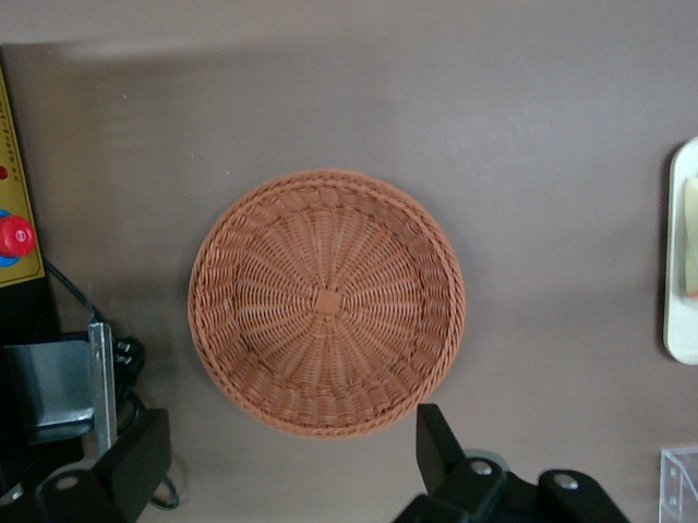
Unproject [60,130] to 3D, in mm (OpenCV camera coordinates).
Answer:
(-324, -152, 466)

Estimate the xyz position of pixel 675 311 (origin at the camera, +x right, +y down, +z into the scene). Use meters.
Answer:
(0.385, 0.052, 0.500)

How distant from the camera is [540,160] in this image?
475 mm

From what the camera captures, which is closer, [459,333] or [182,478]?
[459,333]

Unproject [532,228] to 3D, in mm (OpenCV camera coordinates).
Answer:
(209, -45, 487)

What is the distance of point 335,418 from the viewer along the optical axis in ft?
1.584

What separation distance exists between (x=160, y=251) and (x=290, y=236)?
0.505 ft

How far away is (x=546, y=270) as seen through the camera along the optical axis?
1.625ft

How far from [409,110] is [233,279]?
0.271 m

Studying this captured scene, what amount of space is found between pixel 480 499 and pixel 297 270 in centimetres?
40.2

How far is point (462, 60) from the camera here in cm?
45.7

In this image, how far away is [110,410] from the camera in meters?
0.447

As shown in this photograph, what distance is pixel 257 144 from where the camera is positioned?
0.470 m

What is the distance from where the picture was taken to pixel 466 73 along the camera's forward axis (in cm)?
45.9

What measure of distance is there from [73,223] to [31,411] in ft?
0.680

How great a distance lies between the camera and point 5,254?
40.5cm

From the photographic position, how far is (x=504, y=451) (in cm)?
53.3

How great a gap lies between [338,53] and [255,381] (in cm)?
37.6

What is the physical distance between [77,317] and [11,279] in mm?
91

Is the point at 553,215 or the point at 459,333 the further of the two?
the point at 553,215
